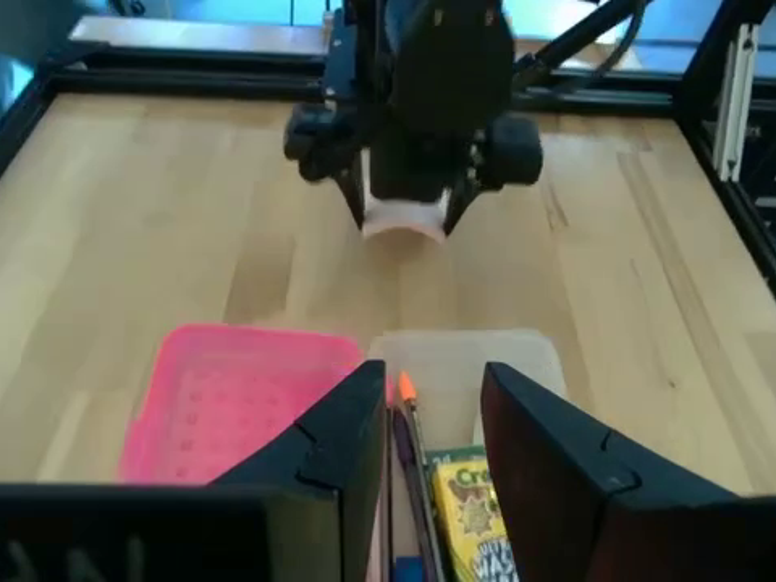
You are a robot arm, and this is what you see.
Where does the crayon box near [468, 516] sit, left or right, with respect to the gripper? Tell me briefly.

Right, that's it.

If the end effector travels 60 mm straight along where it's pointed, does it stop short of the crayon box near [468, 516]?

yes

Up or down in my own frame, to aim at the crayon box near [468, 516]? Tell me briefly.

Nudge it down.

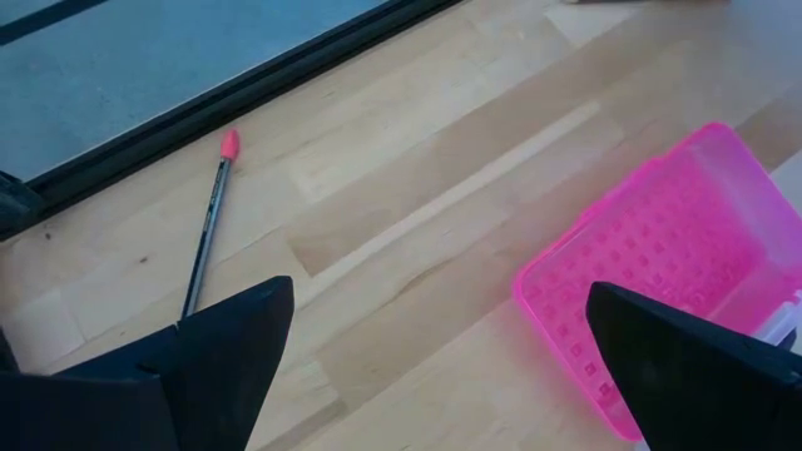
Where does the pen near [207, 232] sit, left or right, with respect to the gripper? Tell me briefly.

Left, that's it.

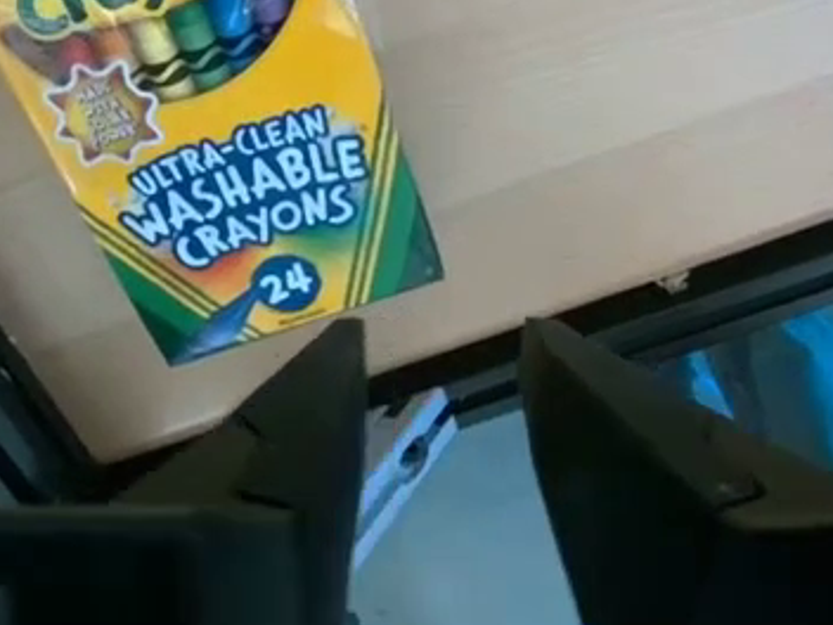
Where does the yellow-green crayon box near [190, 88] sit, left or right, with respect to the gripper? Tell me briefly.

Left, that's it.

